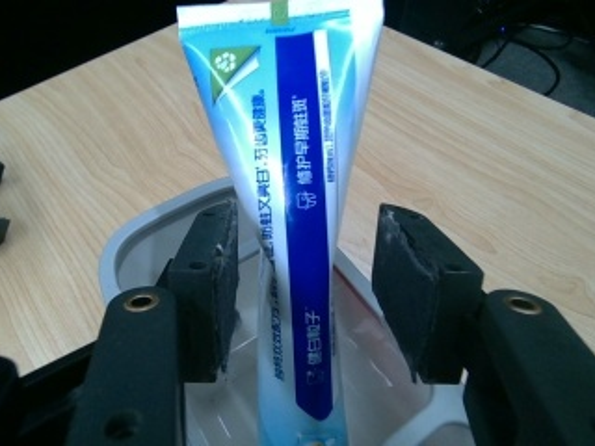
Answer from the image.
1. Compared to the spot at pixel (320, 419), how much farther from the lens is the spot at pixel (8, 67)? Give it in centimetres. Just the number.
43.4
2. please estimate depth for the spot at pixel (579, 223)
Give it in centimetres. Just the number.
28.7
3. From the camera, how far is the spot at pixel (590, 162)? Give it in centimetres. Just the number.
32.1
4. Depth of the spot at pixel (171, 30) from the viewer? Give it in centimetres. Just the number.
46.3
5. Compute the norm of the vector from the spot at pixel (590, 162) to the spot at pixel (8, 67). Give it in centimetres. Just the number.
69.5
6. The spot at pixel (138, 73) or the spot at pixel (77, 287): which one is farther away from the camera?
spot at pixel (138, 73)
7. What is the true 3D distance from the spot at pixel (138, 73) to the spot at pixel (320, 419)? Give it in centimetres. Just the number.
40.6
